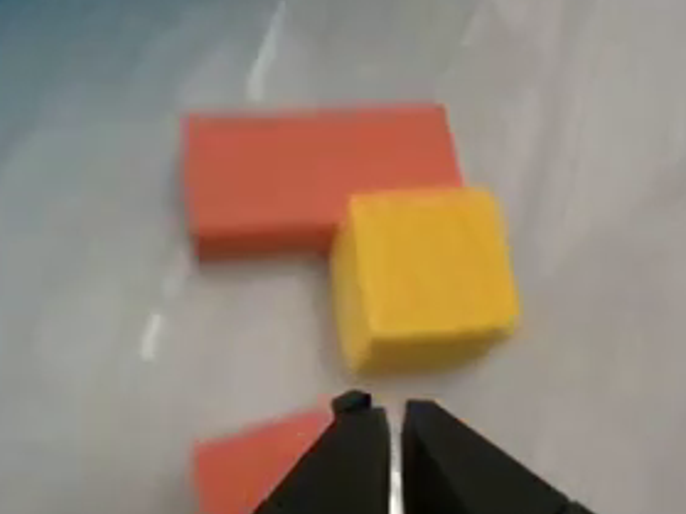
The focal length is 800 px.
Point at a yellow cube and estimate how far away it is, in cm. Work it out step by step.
Position in the image: (424, 276)
Edge pixels: (415, 191), (432, 370)
Span in the image = √((432 - 415)² + (370 - 191)²) = 180 px
Real span ≈ 3.8 cm
Depth = focal length · real span / span in the image = 800 · 3.8 / 180 = 16.9 cm
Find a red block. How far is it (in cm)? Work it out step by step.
Position in the image: (276, 166)
Edge pixels: (186, 187), (458, 175)
Span in the image = √((458 - 186)² + (187 - 175)²) = 272 px
Real span ≈ 6.0 cm
Depth = focal length · real span / span in the image = 800 · 6.0 / 272 = 17.6 cm
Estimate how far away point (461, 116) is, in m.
0.20
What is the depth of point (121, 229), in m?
0.18
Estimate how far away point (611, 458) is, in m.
0.18
